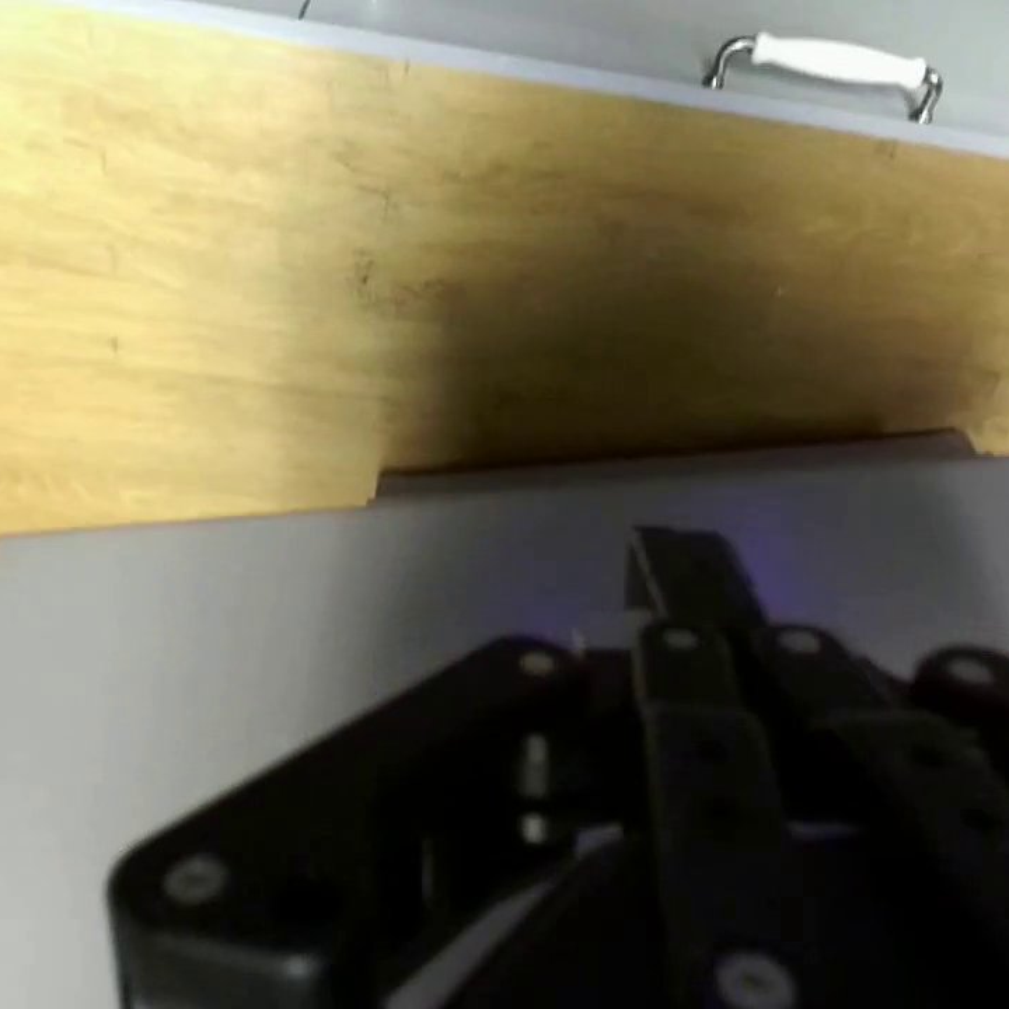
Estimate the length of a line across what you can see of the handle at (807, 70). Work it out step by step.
Physical size ≈ 13.9 cm
Edges: (715, 54), (940, 93)
Size in pixels = √((940 − 715)² + (93 − 54)²) = 228 px
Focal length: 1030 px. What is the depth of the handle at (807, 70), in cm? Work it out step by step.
Distance = focal length × physical size ÷ size in pixels = 1030 × 13.9 ÷ 228 = 62.8 cm
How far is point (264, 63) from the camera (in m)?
0.497
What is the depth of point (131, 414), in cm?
64.8
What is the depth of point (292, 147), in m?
0.526
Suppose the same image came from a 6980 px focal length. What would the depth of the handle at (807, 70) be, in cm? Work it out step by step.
Distance = focal length × physical size ÷ size in pixels = 6980 × 13.9 ÷ 228 = 425.5 cm
